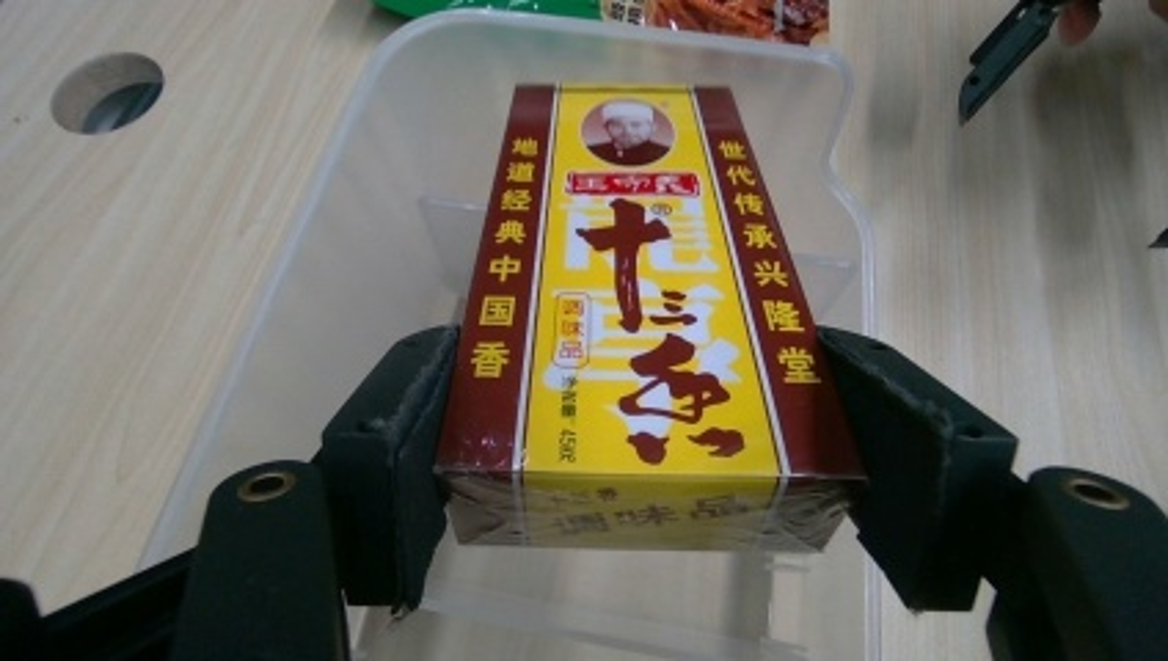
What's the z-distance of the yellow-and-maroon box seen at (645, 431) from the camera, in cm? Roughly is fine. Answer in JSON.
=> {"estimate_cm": 8}
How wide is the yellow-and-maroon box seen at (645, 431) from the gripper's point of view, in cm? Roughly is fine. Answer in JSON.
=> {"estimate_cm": 5}
